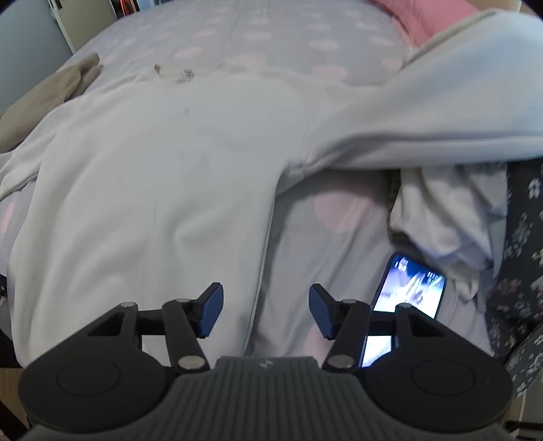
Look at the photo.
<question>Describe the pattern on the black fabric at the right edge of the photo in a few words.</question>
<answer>Small white specks</answer>
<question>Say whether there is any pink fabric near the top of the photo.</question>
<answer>Yes, there is.</answer>
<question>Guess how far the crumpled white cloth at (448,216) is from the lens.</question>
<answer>175 millimeters</answer>
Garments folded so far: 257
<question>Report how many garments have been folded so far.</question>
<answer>257 garments</answer>
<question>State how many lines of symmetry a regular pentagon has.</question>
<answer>A regular pentagon has five lines of symmetry.</answer>
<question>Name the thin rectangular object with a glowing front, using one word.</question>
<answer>Phone</answer>
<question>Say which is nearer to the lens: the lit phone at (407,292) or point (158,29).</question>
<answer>the lit phone at (407,292)</answer>
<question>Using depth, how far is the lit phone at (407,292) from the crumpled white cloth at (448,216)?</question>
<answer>74 millimeters</answer>
